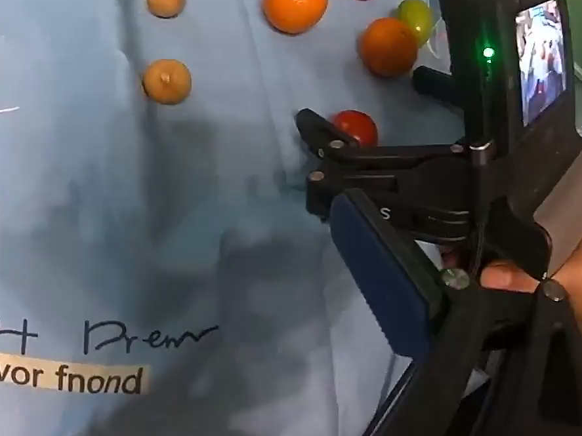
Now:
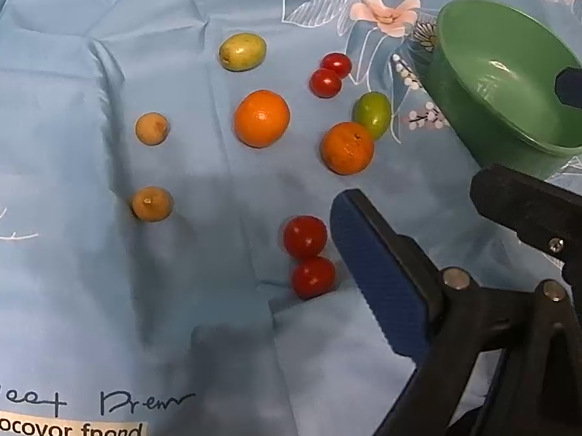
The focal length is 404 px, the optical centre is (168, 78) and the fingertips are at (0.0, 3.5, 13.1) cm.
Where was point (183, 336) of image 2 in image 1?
[207, 243]
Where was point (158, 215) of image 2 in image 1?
[174, 95]
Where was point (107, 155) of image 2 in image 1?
[117, 15]
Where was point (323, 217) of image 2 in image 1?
[369, 114]
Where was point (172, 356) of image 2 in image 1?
[191, 272]
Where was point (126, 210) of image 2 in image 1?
[137, 82]
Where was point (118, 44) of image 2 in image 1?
out of view
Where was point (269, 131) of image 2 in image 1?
[304, 15]
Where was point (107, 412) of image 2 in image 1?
[93, 349]
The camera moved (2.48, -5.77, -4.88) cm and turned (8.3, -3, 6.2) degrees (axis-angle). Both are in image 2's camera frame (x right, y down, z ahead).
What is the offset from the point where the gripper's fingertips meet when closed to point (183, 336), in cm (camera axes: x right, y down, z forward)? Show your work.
Same point in image 1: (207, 243)
Lens distortion: large, but it mostly cancels out here
Without the rotation = (207, 243) rotated by (-8.3, 3, -6.2) degrees = (255, 311)
Disparity in x = 255 - 183 = 72 px
Pixels from centre = 255 - 168 = 87 px
Depth = (focal length * move right - pixels from centre * move ahead) / disparity = (404 * 2.48 - 87 * (-4.88)) / 72 = (1001.92 - (-424.56)) / 72 = 1426.48 / 72 = 19.8 cm
Right of the camera ~ 0.8 cm
Down from the camera ~ 14.9 cm
From the fingertips = (right, down, depth) - fingertips = (0.8, 14.9, 19.8) - (0.0, 3.5, 13.1) = (0.8, 11.4, 6.7) cm
Between the fingers? no
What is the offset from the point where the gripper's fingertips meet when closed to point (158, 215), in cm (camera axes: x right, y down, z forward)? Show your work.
Same point in image 1: (174, 95)
Lens distortion: too large to triangulate
Estimated depth ~ 27.3 cm
Right of the camera ~ -0.7 cm
Down from the camera ~ 9.6 cm
From the fingertips = (right, down, depth) - fingertips = (-0.7, 9.6, 27.3) - (0.0, 3.5, 13.1) = (-0.7, 6.1, 14.2) cm
Between the fingers? no
